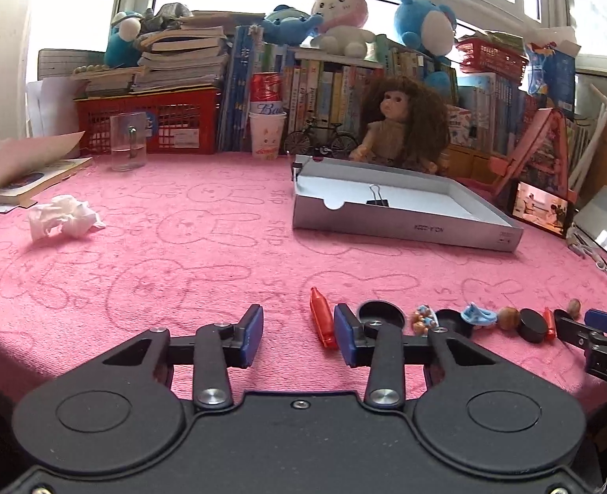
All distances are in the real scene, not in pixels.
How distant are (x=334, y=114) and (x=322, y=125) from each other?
4.1 centimetres

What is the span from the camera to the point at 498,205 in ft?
1.706

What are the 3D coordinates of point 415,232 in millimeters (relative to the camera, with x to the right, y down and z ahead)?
(121, -15, 304)

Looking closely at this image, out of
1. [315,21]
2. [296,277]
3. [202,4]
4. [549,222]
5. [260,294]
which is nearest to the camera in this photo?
[260,294]

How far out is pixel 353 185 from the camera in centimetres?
47.4

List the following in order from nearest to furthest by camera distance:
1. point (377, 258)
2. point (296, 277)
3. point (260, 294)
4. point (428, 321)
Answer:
point (428, 321) < point (260, 294) < point (296, 277) < point (377, 258)

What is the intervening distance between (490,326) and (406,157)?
0.445 m

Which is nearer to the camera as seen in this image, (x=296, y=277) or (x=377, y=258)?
(x=296, y=277)

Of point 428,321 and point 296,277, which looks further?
point 296,277

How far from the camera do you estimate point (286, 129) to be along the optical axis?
642mm

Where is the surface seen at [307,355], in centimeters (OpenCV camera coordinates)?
(0.2, 6.3, 16.3)

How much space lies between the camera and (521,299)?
0.752 ft

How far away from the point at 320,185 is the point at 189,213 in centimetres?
21.6

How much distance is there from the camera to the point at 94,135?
555 millimetres

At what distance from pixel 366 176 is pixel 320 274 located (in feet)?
1.043

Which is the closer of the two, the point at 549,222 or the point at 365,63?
the point at 549,222

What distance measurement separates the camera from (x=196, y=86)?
0.518 metres

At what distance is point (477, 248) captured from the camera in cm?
31.9

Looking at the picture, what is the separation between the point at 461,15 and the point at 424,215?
832mm

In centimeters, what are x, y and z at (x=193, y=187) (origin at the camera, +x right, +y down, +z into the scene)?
(-15.6, -8.3, 38.8)

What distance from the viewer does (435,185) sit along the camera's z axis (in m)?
0.509

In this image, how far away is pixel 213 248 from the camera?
9.90 inches

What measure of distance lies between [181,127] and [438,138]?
55.1 cm
